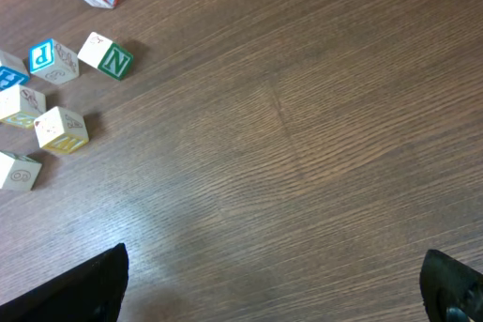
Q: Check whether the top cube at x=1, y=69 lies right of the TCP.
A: no
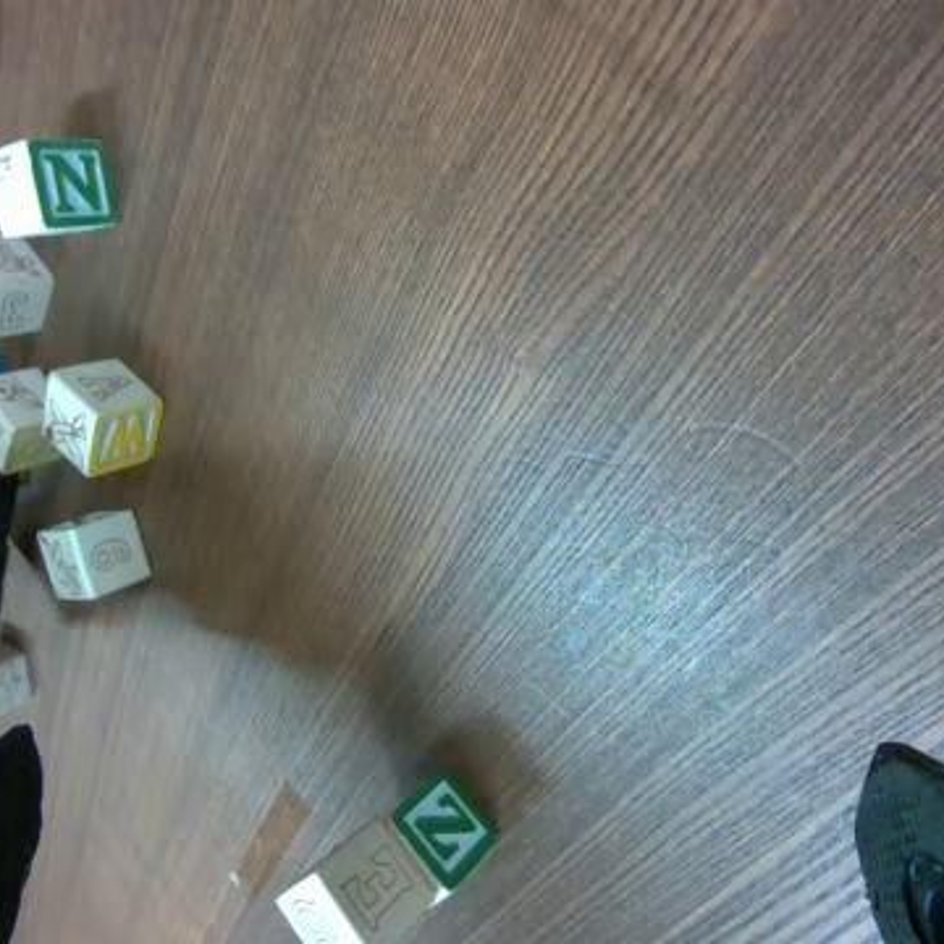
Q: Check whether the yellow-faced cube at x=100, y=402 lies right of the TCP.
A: no
